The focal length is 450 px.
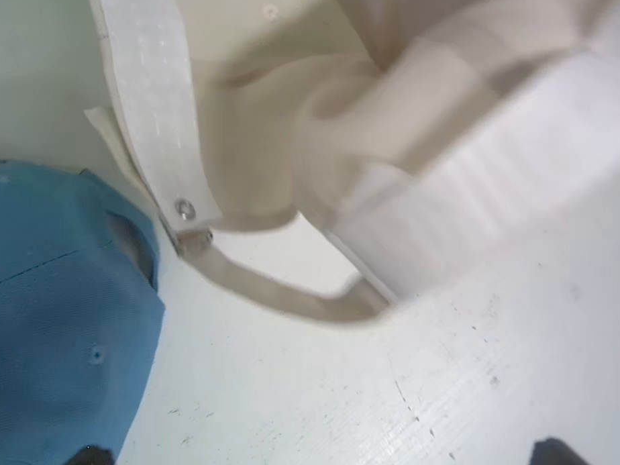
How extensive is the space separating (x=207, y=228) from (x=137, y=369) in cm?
8.8

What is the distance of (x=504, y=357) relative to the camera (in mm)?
299

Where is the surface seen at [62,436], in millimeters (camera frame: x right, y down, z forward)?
(-96, 74, 184)

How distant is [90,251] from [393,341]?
0.182m

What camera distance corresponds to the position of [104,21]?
15.1 cm

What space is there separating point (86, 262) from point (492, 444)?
0.853ft

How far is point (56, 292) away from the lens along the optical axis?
7.23 inches

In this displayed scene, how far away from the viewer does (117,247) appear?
8.72 inches

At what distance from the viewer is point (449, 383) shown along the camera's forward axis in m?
0.292

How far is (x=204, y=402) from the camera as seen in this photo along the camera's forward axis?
0.271 m

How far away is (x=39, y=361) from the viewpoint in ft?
0.582

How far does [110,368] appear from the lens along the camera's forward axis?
0.200m

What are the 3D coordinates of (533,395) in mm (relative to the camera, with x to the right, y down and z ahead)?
(148, 100, 300)

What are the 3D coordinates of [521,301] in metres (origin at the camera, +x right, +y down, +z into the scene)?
(0.143, 0.043, 0.304)

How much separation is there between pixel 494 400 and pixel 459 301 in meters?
0.063

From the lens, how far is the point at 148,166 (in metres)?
0.162

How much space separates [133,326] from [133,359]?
1.5 centimetres
